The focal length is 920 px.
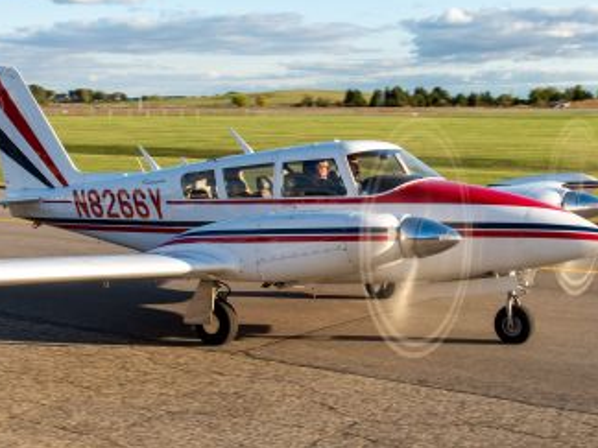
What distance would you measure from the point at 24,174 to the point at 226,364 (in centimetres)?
653

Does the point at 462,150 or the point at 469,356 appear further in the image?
the point at 462,150

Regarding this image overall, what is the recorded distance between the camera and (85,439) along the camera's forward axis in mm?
7865

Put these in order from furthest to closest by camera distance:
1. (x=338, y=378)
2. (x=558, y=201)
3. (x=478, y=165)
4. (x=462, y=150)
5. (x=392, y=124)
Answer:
(x=392, y=124)
(x=462, y=150)
(x=478, y=165)
(x=558, y=201)
(x=338, y=378)

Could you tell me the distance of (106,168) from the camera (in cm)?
3728

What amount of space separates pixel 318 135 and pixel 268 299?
46.9m

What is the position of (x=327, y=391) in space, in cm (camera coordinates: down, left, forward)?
(168, -28, 928)

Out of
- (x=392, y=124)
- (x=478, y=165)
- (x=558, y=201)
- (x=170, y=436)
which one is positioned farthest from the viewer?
(x=392, y=124)

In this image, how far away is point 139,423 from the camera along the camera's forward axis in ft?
27.3

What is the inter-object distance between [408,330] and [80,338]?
4.18 metres

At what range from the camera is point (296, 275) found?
35.7 ft

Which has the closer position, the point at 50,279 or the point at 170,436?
the point at 170,436

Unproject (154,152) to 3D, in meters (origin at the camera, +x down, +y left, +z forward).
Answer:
(-3.78, 7.62, 47.89)

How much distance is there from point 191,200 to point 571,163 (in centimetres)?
3059

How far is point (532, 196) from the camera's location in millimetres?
12948

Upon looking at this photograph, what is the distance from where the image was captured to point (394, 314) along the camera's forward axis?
12.8m

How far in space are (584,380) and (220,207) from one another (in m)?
5.40

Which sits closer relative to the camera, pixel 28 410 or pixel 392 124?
pixel 28 410

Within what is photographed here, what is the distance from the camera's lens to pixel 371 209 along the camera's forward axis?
11.5 m

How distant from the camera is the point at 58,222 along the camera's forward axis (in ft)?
48.9

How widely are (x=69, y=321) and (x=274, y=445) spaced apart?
5511 millimetres

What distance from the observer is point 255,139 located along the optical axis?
5887 cm

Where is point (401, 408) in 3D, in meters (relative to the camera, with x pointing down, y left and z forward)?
(1.73, -0.96, 8.74)
